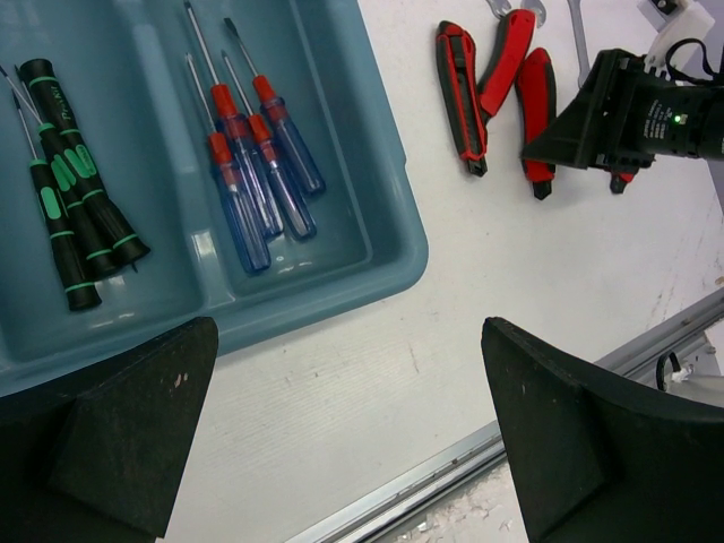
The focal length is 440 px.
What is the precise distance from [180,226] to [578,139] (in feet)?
1.15

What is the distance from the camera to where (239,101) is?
1.109ft

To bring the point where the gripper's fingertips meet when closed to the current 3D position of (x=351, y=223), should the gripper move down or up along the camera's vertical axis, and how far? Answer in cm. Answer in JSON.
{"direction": "up", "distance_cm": 5.7}

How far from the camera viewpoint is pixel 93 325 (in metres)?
0.28

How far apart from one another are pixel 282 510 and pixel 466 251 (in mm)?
274

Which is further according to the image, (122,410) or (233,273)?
(233,273)

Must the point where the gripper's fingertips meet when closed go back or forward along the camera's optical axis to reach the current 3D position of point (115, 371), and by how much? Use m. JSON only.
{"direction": "back", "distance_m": 0.054}

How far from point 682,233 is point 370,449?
51.9cm

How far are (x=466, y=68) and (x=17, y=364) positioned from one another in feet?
1.40

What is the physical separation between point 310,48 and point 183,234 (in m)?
0.16

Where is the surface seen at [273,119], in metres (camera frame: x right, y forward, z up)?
(-0.070, 0.335, 0.120)

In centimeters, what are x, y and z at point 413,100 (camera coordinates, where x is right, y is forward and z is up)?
(4.6, 42.3, 17.0)

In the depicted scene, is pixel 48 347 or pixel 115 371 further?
pixel 48 347

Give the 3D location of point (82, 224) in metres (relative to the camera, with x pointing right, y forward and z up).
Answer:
(-0.178, 0.275, 0.033)

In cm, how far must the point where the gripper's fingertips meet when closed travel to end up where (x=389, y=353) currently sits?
23.5

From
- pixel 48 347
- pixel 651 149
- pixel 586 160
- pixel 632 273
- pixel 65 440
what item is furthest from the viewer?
pixel 632 273

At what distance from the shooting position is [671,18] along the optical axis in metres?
0.36

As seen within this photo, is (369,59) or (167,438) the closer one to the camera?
(167,438)

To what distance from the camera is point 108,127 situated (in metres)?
0.29

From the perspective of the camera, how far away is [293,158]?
0.33 m

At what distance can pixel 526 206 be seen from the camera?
1.537 feet

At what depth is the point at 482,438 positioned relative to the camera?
1.340 ft

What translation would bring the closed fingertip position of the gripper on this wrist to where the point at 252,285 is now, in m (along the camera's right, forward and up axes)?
(-0.074, 0.164, 0.011)

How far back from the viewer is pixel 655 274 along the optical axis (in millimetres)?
550

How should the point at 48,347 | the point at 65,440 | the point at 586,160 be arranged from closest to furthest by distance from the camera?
the point at 65,440
the point at 48,347
the point at 586,160

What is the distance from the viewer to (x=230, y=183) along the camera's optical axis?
1.027 ft

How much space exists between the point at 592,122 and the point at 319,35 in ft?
0.81
